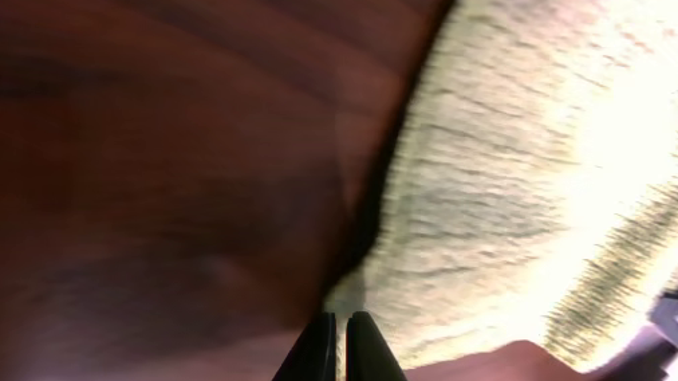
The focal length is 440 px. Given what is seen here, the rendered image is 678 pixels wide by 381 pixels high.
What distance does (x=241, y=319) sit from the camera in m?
0.09

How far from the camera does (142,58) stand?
0.178 feet

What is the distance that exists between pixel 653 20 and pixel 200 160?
0.12m

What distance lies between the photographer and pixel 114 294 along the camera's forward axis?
6.9cm

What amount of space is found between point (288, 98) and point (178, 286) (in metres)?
0.04

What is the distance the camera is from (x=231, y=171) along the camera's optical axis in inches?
2.76

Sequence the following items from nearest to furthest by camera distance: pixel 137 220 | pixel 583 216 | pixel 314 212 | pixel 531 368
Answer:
pixel 137 220 < pixel 314 212 < pixel 583 216 < pixel 531 368

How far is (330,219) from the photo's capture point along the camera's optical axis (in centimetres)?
8.8

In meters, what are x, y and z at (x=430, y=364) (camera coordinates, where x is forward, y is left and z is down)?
(0.150, -0.031, 0.059)

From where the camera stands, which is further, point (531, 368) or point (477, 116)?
point (531, 368)

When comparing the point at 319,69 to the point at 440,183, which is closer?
the point at 319,69

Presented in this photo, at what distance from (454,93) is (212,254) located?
0.187 feet

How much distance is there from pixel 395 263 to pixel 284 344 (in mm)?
32

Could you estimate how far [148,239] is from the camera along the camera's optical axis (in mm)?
68

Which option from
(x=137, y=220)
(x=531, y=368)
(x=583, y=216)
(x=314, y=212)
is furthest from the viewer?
(x=531, y=368)

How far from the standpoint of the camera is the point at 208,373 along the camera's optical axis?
0.09 m

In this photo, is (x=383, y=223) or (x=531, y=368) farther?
(x=531, y=368)

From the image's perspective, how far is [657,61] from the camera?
12.9 cm

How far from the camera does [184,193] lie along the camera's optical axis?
0.07 m

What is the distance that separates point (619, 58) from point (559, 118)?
0.082ft

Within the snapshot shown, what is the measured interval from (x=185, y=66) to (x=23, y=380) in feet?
0.18

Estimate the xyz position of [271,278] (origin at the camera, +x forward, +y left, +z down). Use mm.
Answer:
(88, 14, 18)

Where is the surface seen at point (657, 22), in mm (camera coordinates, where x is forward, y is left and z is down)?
(118, -88, -46)
